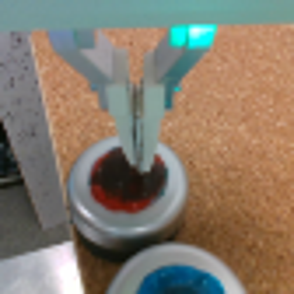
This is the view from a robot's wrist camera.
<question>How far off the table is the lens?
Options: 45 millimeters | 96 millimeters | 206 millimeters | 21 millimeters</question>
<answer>206 millimeters</answer>
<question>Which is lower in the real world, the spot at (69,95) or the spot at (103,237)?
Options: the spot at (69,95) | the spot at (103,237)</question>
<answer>the spot at (69,95)</answer>
